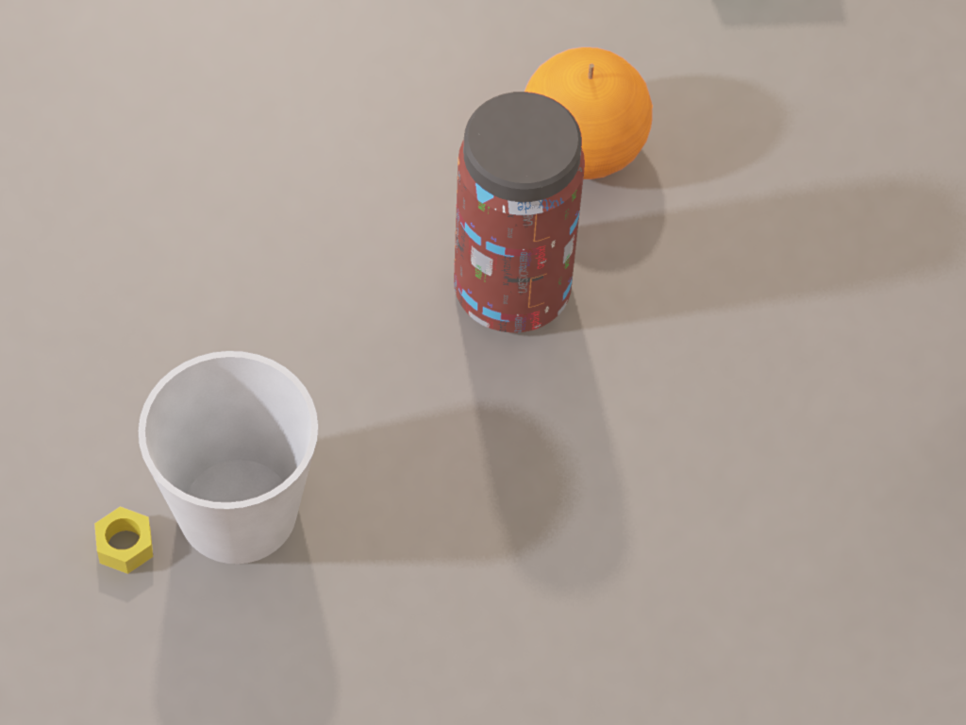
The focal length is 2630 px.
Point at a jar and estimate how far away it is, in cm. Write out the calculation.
Location: (517, 211)
Opposite edges: (456, 209), (578, 214)
Apparent span = √((578 - 456)² + (214 - 209)²) = 122 px
Real span ≈ 5.8 cm
Depth = focal length · real span / apparent span = 2630 · 5.8 / 122 = 125.0 cm
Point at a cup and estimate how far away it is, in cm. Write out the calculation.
Location: (230, 451)
Opposite edges: (190, 359), (286, 538)
Apparent span = √((286 - 190)² + (538 - 359)²) = 203 px
Real span ≈ 10.0 cm
Depth = focal length · real span / apparent span = 2630 · 10.0 / 203 = 129.6 cm
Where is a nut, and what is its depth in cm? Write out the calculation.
Location: (118, 525)
Opposite edges: (120, 507), (127, 573)
Apparent span = √((127 - 120)² + (573 - 507)²) = 66 px
Real span ≈ 3.2 cm
Depth = focal length · real span / apparent span = 2630 · 3.2 / 66 = 127.5 cm
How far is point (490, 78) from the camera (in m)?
1.406
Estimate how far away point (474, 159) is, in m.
1.218
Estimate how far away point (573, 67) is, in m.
1.335
